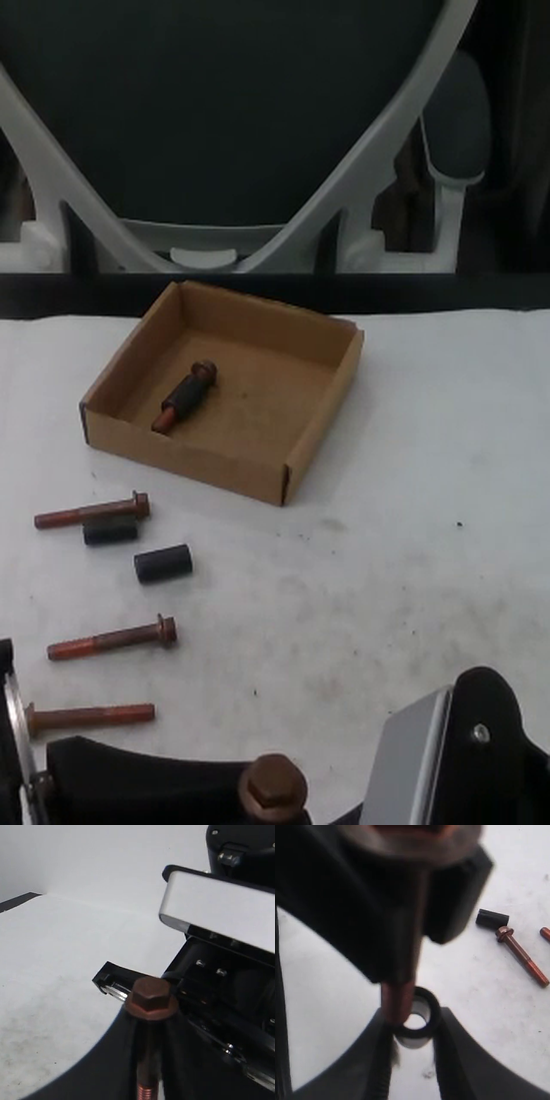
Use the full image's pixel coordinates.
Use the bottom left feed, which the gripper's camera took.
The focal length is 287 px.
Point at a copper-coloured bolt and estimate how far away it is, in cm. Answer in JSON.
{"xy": [147, 1012], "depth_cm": 10.4}
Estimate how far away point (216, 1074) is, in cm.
7.0
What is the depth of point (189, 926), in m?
0.13
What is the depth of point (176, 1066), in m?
0.08
